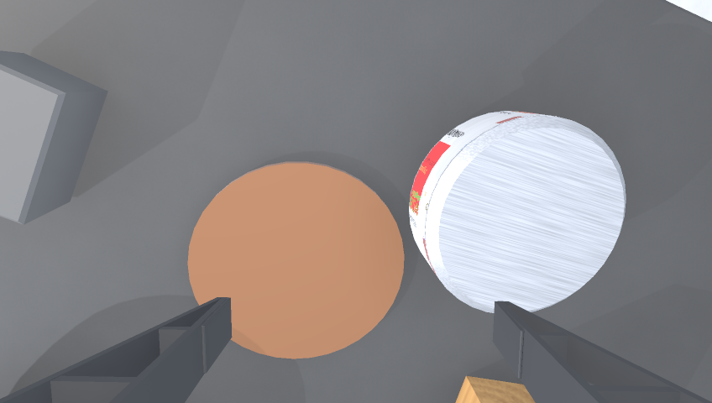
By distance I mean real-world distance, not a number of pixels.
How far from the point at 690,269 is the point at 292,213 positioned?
8.48 inches

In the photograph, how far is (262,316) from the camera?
190mm

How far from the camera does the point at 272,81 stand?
0.16 metres

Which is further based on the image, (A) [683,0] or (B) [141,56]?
(A) [683,0]

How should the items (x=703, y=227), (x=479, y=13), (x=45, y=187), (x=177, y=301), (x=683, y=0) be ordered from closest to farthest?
(x=45, y=187), (x=479, y=13), (x=177, y=301), (x=703, y=227), (x=683, y=0)

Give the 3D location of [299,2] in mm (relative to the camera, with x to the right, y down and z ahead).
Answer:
(-22, -79, 157)

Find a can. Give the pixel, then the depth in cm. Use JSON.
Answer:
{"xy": [517, 209], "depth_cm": 15.4}

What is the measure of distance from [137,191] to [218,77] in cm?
6.0

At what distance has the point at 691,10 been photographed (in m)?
0.96

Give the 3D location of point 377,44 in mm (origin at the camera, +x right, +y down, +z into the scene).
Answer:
(9, -65, 164)

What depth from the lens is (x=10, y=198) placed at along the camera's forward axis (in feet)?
0.44

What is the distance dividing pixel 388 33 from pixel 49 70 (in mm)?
128

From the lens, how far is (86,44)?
0.500 ft

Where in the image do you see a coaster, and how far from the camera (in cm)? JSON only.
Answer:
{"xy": [297, 259], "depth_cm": 18.3}

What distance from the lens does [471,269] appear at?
160 mm

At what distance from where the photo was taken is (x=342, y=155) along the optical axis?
176 mm

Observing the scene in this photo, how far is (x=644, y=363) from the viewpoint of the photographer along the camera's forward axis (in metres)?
0.23

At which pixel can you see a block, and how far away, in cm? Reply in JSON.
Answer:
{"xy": [42, 134], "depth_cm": 13.1}

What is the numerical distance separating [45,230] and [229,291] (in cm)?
8.1

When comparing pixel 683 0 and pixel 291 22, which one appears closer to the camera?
pixel 291 22
